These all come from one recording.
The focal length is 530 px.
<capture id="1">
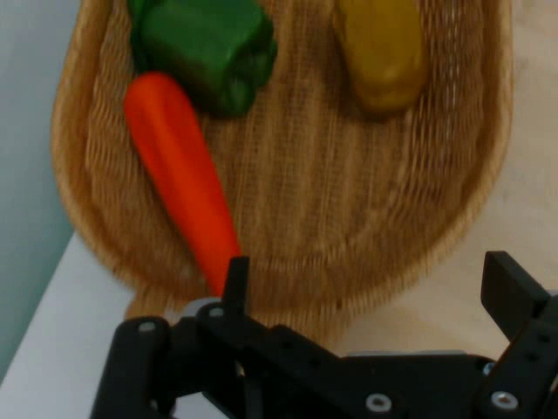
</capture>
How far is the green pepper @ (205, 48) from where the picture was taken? I'd say 330 mm.
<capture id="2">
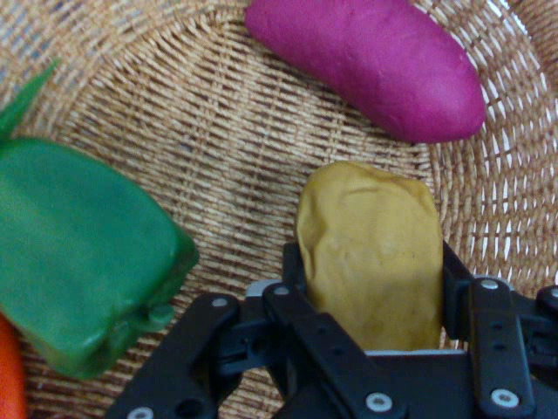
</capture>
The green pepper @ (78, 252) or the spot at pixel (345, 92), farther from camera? My answer is the spot at pixel (345, 92).
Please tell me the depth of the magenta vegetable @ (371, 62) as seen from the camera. I'd estimate 219 mm.
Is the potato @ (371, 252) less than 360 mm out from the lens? Yes
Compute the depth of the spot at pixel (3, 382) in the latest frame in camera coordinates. It's about 186 mm away.
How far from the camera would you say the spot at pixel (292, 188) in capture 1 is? The camera is 356 mm from the spot at pixel (292, 188) in capture 1.
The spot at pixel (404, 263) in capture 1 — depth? I'd say 296 mm.
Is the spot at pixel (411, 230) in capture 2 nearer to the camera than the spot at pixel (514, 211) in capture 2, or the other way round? Looks like the spot at pixel (411, 230) in capture 2.
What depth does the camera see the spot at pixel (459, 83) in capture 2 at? About 215 mm from the camera.
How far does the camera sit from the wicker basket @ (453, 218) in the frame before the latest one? It's 297 mm away.
